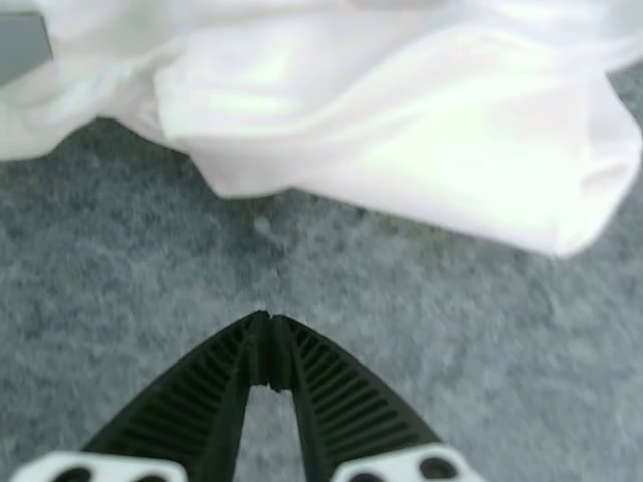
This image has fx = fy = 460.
Does the spot at x=29, y=196 sit beyond the 4 in mark from the camera?
yes
what's the real distance the spot at x=47, y=406 to the spot at x=237, y=276
around 3.3 in
Tell me how far into the scene the spot at x=573, y=352 sits, measured from the camera.
around 5.9 in
How far back from the lens is the spot at x=583, y=310?
around 5.9 in
